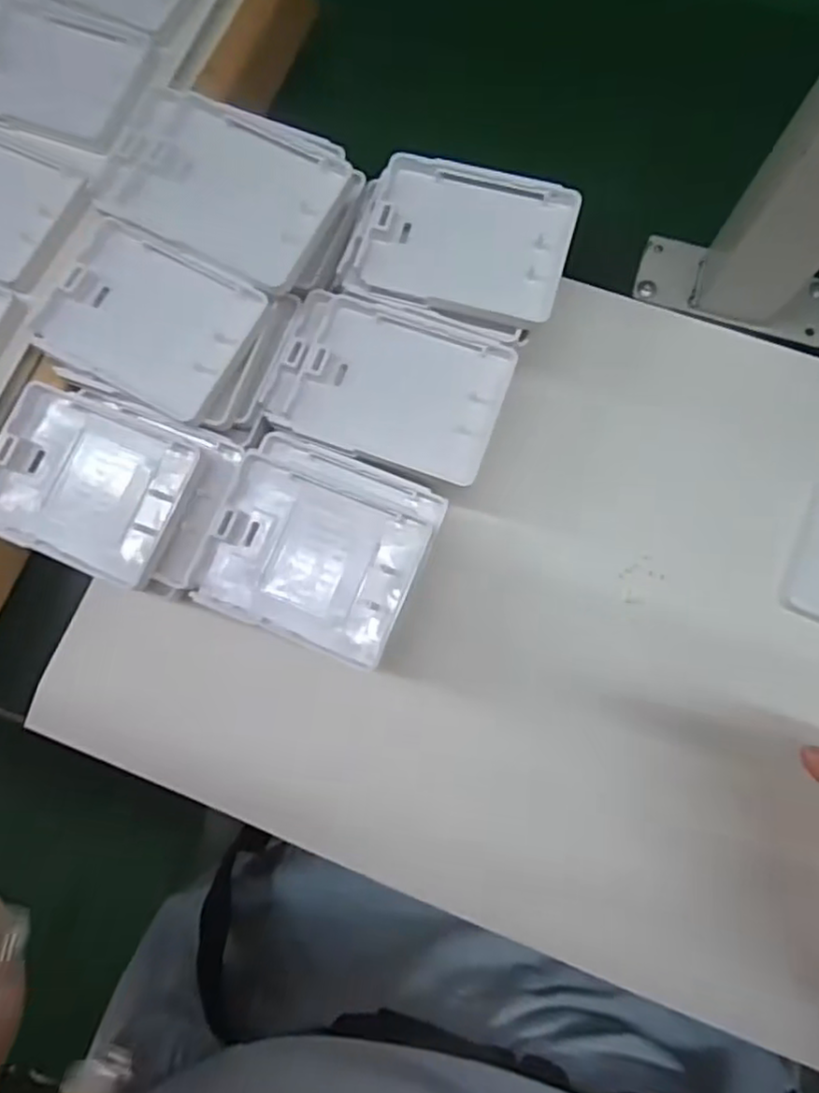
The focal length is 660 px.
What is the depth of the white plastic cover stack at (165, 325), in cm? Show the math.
Edges: (56, 287), (263, 378)
Physical span ≈ 10.0 cm
Span in pixels = sqrt((263 - 56)^2 + (378 - 287)^2) = 226 px
Depth = focal length * physical span / span in pixels = 660 * 10.0 / 226 = 29.2 cm
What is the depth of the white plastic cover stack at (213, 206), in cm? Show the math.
Edges: (118, 142), (340, 252)
Physical span ≈ 11.3 cm
Span in pixels = sqrt((340 - 118)^2 + (252 - 142)^2) = 248 px
Depth = focal length * physical span / span in pixels = 660 * 11.3 / 248 = 30.1 cm
